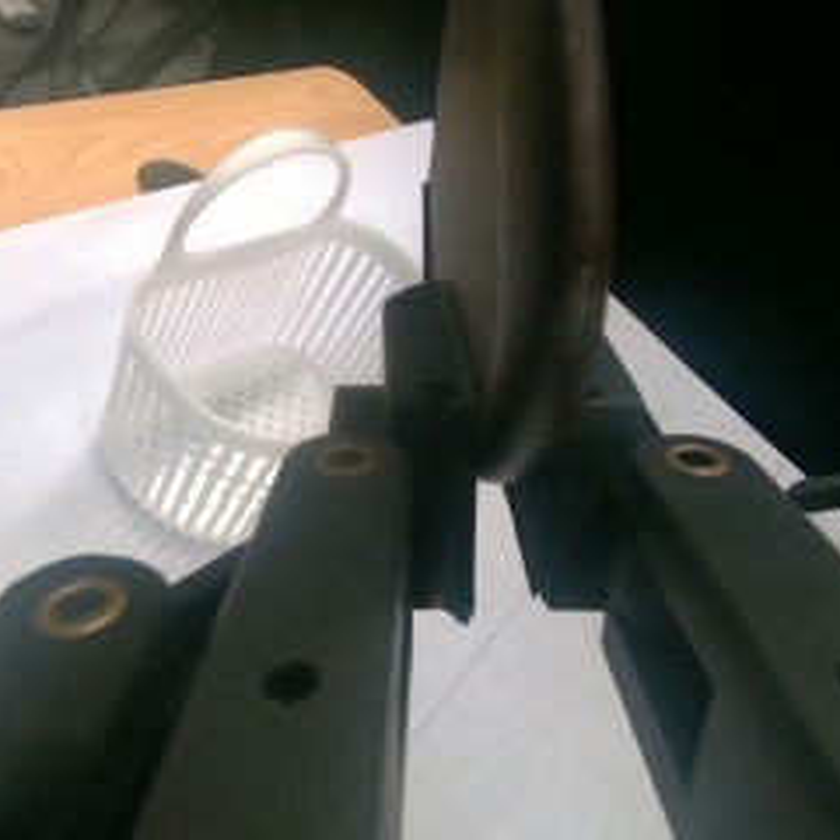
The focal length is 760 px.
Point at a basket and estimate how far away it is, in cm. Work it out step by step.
Position in the image: (253, 313)
Opposite edges: (120, 484), (340, 221)
Size in the image = √((340 - 120)² + (484 - 221)²) = 343 px
Real size ≈ 14.3 cm
Depth = focal length · real size / size in the image = 760 · 14.3 / 343 = 31.7 cm
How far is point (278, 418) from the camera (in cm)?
36.9
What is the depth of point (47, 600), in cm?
6.2
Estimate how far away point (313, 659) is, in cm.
5.6
